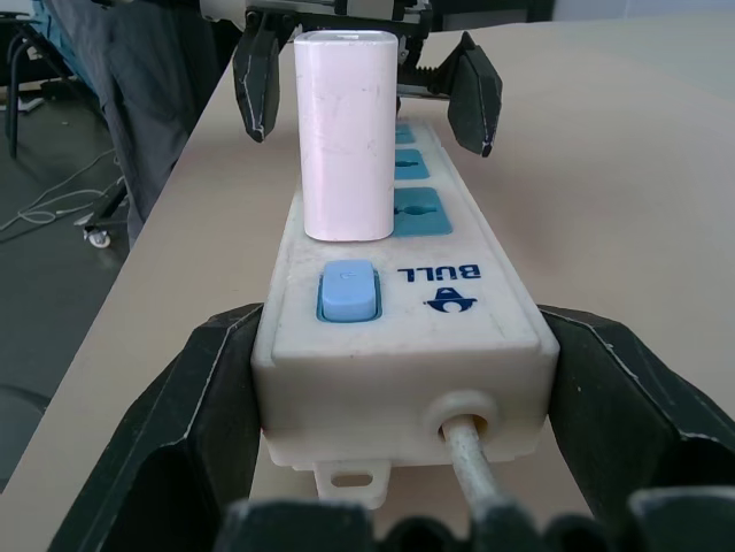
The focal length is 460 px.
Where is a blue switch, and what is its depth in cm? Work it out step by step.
Position in the image: (346, 290)
Edge pixels: (318, 291), (379, 291)
Apparent size = 379 - 318 = 61 px
Physical size: about 1.2 cm
Distance = focal length * physical size / apparent size = 460 * 1.2 / 61 = 9.0 cm
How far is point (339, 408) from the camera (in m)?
0.084
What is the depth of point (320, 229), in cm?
11.1
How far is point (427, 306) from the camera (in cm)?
8.9
